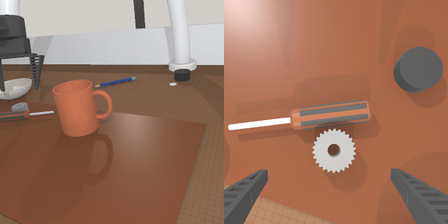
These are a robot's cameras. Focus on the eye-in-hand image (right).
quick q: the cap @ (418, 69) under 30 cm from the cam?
Yes.
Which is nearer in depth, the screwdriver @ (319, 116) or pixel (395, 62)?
screwdriver @ (319, 116)
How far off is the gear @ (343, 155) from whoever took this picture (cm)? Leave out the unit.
18.4
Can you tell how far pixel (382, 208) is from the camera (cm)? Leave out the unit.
20.3
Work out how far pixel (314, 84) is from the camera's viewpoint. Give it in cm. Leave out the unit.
21.6
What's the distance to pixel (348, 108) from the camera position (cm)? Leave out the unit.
19.2
